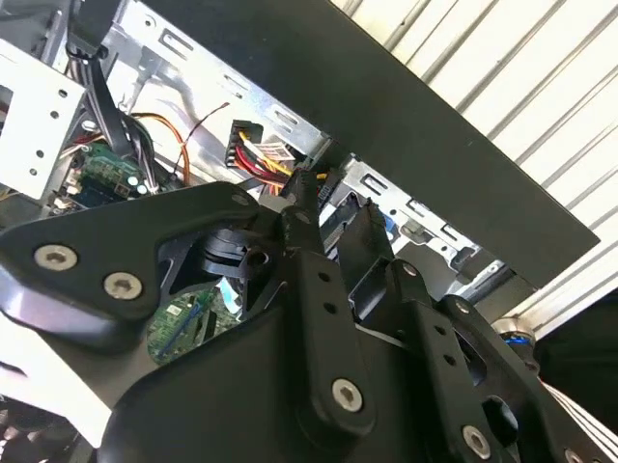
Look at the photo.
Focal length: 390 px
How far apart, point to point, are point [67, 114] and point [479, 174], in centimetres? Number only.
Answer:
16.7
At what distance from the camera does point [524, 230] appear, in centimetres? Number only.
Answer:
17.0
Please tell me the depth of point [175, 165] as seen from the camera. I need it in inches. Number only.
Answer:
12.9
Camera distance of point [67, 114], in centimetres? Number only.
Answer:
15.0
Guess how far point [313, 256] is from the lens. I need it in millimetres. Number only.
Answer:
95
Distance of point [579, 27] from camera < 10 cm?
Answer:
No
